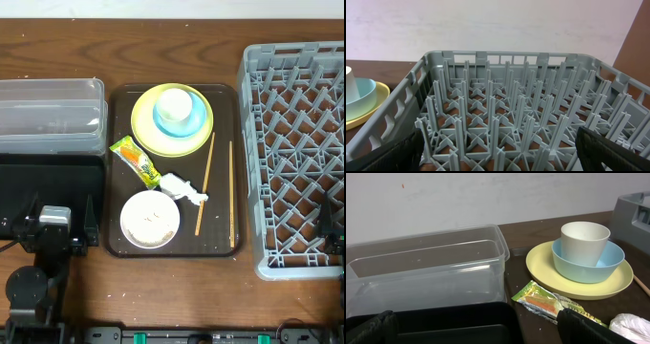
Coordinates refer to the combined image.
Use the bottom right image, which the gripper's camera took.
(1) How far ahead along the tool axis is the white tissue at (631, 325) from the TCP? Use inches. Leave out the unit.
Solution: 3.5
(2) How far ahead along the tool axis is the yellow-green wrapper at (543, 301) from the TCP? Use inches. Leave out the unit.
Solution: 6.3
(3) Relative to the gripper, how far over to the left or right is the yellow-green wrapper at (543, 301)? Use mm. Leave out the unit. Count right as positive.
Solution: 113
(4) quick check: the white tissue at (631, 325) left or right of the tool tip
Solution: right
